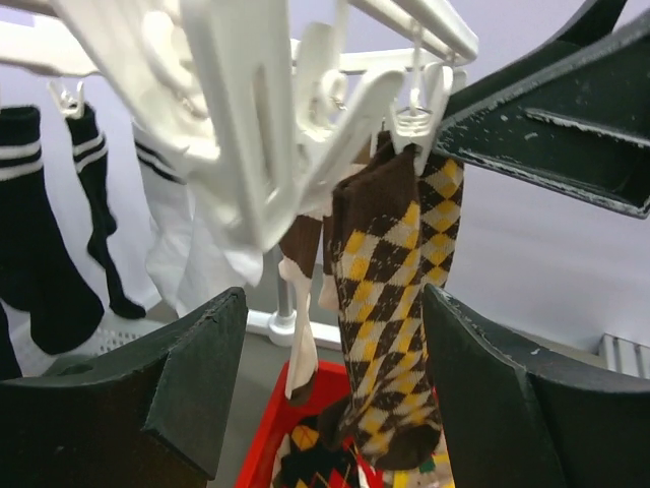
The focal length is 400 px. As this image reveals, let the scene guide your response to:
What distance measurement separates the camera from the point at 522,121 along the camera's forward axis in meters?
0.151

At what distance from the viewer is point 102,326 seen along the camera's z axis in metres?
0.519

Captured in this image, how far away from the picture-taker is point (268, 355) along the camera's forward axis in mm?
606

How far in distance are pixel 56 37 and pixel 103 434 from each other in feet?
0.692

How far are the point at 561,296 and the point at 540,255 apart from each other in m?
0.080

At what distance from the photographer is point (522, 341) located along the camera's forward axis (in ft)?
0.303

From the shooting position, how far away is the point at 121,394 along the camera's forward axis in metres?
0.064

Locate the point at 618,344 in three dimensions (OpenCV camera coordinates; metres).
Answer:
(0.465, 0.160, 0.633)

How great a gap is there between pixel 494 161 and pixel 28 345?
584 millimetres

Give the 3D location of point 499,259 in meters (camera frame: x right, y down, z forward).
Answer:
(0.285, 0.025, 0.666)

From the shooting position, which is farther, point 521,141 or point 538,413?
point 521,141

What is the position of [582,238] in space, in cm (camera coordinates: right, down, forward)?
(38.3, -1.0, 59.7)

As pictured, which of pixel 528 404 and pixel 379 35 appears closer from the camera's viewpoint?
pixel 528 404

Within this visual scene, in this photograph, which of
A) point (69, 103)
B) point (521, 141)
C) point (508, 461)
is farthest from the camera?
point (69, 103)

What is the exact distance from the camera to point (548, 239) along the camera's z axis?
620mm

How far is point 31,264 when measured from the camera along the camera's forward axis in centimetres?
39.7

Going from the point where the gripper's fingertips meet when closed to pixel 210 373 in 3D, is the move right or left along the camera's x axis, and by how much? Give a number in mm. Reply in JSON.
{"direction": "left", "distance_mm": 34}

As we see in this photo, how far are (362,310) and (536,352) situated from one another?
0.121 m

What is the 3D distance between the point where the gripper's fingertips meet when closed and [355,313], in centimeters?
5.5

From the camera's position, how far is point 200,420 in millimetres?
101

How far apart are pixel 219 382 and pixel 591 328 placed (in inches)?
28.37

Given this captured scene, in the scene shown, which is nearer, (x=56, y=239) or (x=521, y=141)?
(x=521, y=141)

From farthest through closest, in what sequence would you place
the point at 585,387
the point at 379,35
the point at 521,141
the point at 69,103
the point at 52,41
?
1. the point at 379,35
2. the point at 69,103
3. the point at 52,41
4. the point at 521,141
5. the point at 585,387

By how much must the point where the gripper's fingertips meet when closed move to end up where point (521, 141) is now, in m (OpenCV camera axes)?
(0.074, -0.059, 0.004)

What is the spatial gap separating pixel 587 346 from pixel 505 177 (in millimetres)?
330

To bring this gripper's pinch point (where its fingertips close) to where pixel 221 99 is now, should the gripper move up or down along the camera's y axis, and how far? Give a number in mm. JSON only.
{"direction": "up", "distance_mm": 51}

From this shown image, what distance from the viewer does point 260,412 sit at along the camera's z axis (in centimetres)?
52.4
